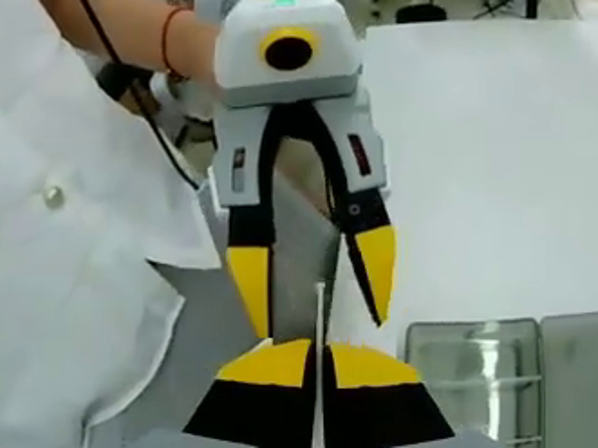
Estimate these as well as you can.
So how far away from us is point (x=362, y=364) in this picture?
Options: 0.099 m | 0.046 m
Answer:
0.099 m
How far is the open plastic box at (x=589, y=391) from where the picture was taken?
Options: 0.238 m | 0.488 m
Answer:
0.238 m
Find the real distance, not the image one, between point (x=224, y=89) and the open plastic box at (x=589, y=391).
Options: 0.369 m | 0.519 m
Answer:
0.369 m
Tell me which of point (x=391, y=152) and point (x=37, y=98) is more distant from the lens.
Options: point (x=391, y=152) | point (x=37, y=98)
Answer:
point (x=391, y=152)
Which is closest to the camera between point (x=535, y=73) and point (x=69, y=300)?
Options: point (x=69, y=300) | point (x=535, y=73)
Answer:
point (x=69, y=300)
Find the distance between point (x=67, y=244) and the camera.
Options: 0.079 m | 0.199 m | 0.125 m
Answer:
0.199 m
